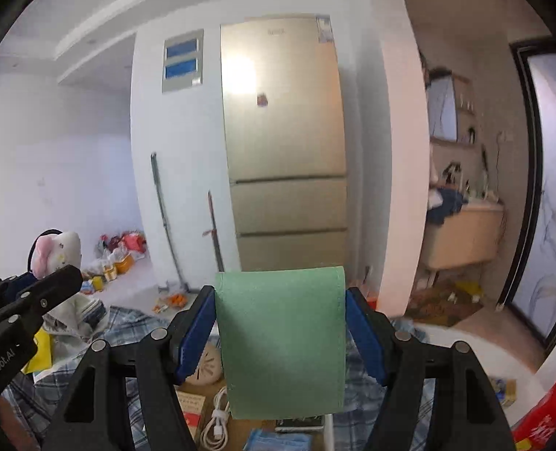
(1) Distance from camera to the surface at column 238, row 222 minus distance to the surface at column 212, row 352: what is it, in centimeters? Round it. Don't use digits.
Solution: seventy-two centimetres
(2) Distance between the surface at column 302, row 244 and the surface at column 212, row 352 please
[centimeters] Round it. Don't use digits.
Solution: seventy-seven centimetres
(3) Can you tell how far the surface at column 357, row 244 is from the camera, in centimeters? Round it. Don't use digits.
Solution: one hundred fifty-nine centimetres
